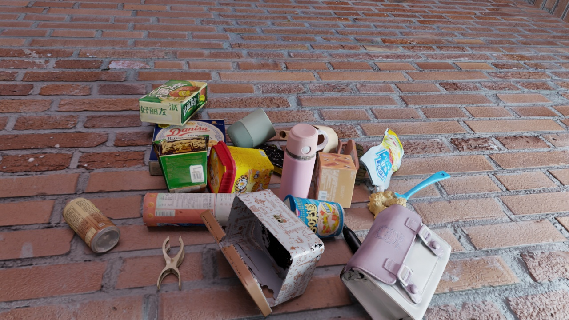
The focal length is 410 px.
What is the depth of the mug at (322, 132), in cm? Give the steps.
Edges: (279, 131), (337, 146)
Actual size parallel to the image plane ≈ 14.9 cm
Size in pixels = √((337 − 279)² + (146 − 131)²) = 60 px
Distance from the camera = focal length × actual size ÷ size in pixels = 410 × 14.9 ÷ 60 = 101.8 cm
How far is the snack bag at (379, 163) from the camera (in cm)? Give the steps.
Edges: (388, 128), (374, 191)
Actual size parallel to the image plane ≈ 16.0 cm
Size in pixels = √((388 − 374)² + (191 − 128)²) = 65 px
Distance from the camera = focal length × actual size ÷ size in pixels = 410 × 16.0 ÷ 65 = 100.9 cm
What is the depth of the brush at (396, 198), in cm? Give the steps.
Edges: (367, 207), (450, 176)
Actual size parallel to the image plane ≈ 20.7 cm
Size in pixels = √((450 − 367)² + (207 − 176)²) = 89 px
Distance from the camera = focal length × actual size ÷ size in pixels = 410 × 20.7 ÷ 89 = 95.4 cm
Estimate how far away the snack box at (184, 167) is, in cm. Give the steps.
Edges: (181, 138), (181, 192)
Actual size parallel to the image plane ≈ 11.6 cm
Size in pixels = 192 − 138 = 54 px
Distance from the camera = focal length × actual size ÷ size in pixels = 410 × 11.6 ÷ 54 = 88.1 cm
